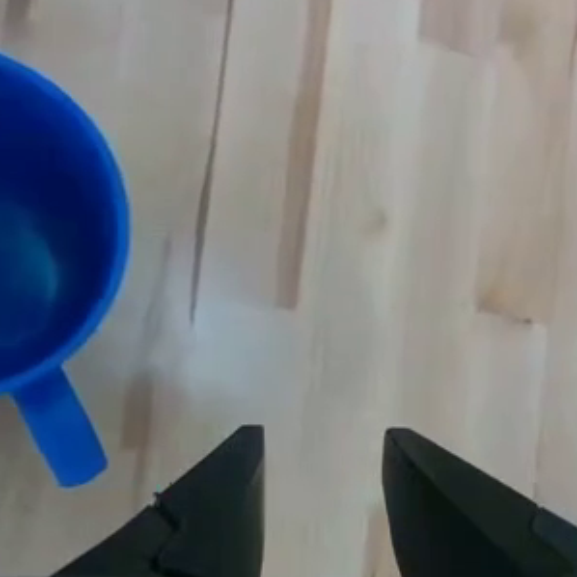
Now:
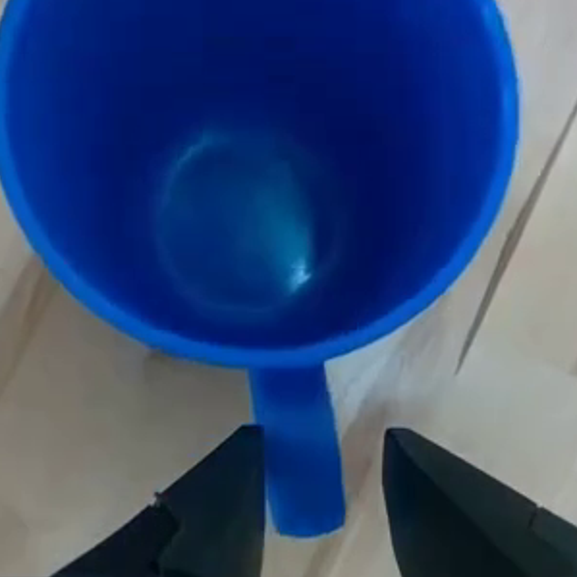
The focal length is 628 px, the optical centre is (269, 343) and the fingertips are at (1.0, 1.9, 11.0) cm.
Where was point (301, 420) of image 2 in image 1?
[60, 412]
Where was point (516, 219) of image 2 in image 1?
[199, 200]
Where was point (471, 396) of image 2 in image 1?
[211, 349]
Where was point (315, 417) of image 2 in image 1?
[67, 405]
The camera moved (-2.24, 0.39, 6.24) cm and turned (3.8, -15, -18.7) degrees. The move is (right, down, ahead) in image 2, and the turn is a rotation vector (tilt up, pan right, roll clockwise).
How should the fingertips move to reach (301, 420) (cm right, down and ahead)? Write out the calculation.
Match in image 1: (60, 412)
Lens distortion: small
Without the rotation = (60, 412) rotated by (-3.8, 15, 18.7) degrees = (211, 407)
Parallax in x = 211 − 301 = -90 px
Pixels from centre = 211 − 269 = -58 px
Depth = (focal length × move right − pixels from centre × move ahead) ÷ parallax = (628 × (-2.24) − (-58) × 6.24) ÷ (-90) = (-1406.72 − (-361.92)) ÷ (-90) = -1044.8 ÷ (-90) = 11.6 cm
Right of the camera = (x − centre x) × depth ÷ focal length = (301 − 269) × 11.6 ÷ 628 = 0.6 cm
Down from the camera = (y − centre y) × depth ÷ focal length = (420 − 343) × 11.6 ÷ 628 = 1.4 cm
Offset = (right, down, depth) − fingertips = (0.6, 1.4, 11.6) − (1.0, 1.9, 11.0) = (-0.4, -0.5, 0.6) cm
Is that point where the fingertips would close? maybe
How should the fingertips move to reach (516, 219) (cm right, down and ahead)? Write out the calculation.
Match in image 1: (199, 200)
Lens distortion: small
Without the rotation = (199, 200) rotated by (-3.8, 15, 18.7) degrees = (405, 253)
Parallax in x = 405 − 516 = -111 px
Pixels from centre = 405 − 269 = 136 px
Depth = (focal length × move right − pixels from centre × move ahead) ÷ parallax = (628 × (-2.24) − 136 × 6.24) ÷ (-111) = (-1406.72 − 848.64) ÷ (-111) = -2255.36 ÷ (-111) = 20.3 cm
Right of the camera = (x − centre x) × depth ÷ focal length = (516 − 269) × 20.3 ÷ 628 = 8.0 cm
Down from the camera = (y − centre y) × depth ÷ focal length = (219 − 343) × 20.3 ÷ 628 = -4.0 cm
Offset = (right, down, depth) − fingertips = (8.0, -4.0, 20.3) − (1.0, 1.9, 11.0) = (7.0, -5.9, 9.3) cm
Is that point where the fingertips would close? no
